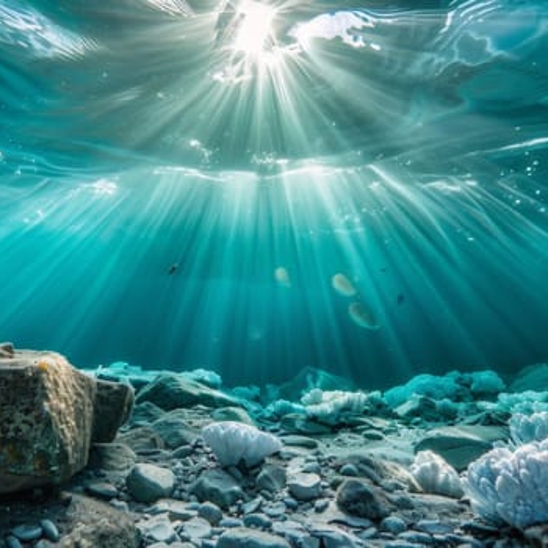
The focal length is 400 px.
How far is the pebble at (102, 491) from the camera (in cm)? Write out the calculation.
Opposite edges: (85, 485), (119, 493)
True span ≈ 29.0 cm
Span in pixels = √((119 − 85)² + (493 − 485)²) = 35 px
Depth = focal length × true span ÷ span in pixels = 400 × 29.0 ÷ 35 = 331.4 cm
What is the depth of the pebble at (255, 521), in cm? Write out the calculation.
Opposite edges: (242, 517), (272, 523)
True span ≈ 22.6 cm
Span in pixels = √((272 − 242)² + (523 − 517)²) = 31 px
Depth = focal length × true span ÷ span in pixels = 400 × 22.6 ÷ 31 = 291.6 cm
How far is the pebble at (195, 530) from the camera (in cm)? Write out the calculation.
Opposite edges: (179, 532), (212, 527)
True span ≈ 23.7 cm
Span in pixels = √((212 − 179)² + (532 − 527)²) = 33 px
Depth = focal length × true span ÷ span in pixels = 400 × 23.7 ÷ 33 = 287.3 cm
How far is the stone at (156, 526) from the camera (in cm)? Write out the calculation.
Opposite edges: (136, 525), (177, 525)
True span ≈ 28.9 cm
Span in pixels = 177 − 136 = 41 px
Depth = focal length × true span ÷ span in pixels = 400 × 28.9 ÷ 41 = 282.0 cm
